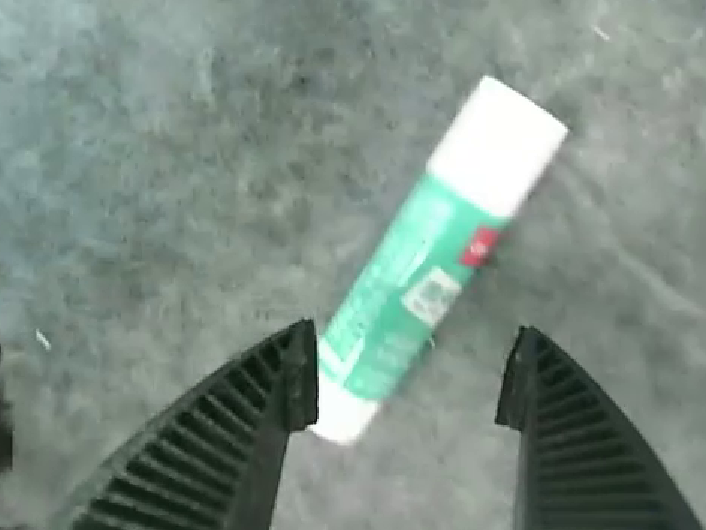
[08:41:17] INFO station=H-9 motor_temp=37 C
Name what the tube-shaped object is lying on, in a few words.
a mottled grey surface
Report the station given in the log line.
H-9
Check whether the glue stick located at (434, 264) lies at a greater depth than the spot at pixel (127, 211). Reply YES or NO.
NO.
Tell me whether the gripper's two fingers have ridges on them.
Yes, both gripper fingers are ridged.
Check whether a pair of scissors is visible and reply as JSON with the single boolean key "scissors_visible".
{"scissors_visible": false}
